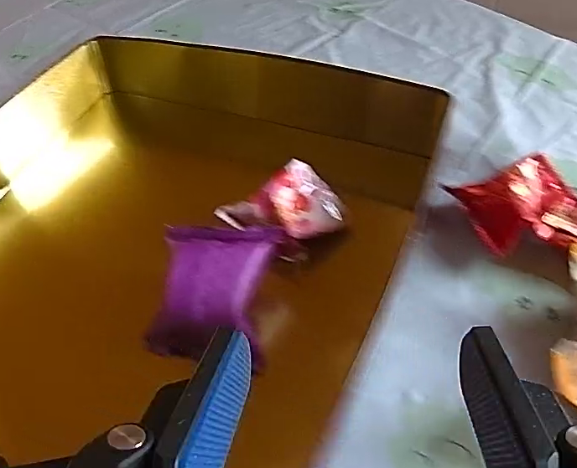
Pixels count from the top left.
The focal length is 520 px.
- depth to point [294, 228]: 255 mm
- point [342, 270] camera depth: 261 mm
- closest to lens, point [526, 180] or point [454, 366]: point [454, 366]
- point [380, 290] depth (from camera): 251 mm
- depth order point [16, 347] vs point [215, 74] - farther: point [215, 74]
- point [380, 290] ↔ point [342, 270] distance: 23 mm
